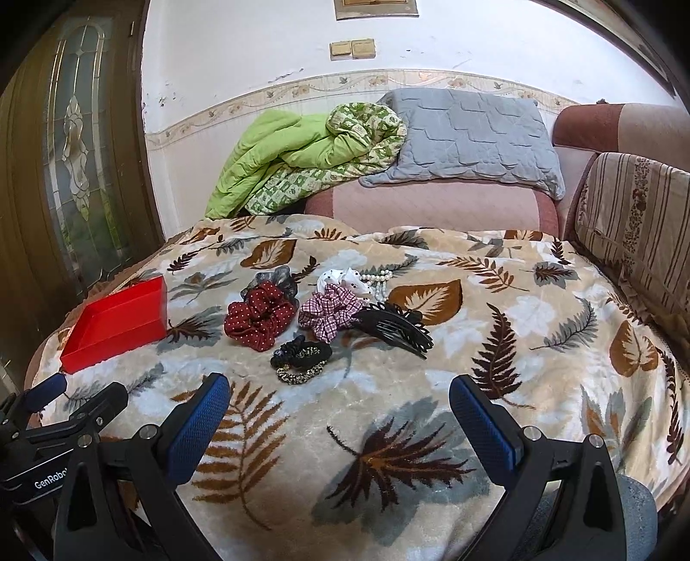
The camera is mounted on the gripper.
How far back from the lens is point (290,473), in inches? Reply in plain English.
The camera is 7.4 inches from point (290,473).

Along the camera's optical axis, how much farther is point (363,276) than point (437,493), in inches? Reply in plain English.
I'd say 13.4 inches.

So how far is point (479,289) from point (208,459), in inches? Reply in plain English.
Looks like 19.1 inches.

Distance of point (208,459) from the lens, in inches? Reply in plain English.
It's 7.8 inches away.

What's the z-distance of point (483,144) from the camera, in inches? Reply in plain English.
23.9 inches or so.

